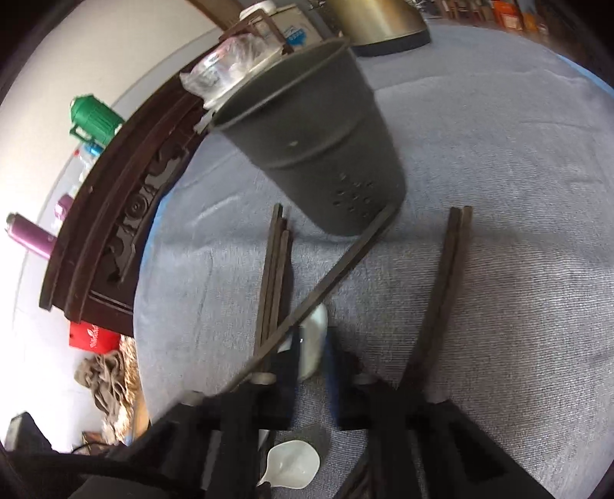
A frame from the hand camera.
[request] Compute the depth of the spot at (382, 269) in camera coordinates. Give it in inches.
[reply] 5.0 in
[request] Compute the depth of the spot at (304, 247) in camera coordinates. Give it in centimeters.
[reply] 16.3 cm
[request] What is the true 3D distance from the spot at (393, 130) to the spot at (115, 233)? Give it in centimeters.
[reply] 51.2 cm
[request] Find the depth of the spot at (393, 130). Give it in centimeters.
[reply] 16.5 cm
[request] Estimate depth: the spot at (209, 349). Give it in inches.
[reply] 7.0 in
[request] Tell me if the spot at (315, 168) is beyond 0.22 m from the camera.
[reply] no
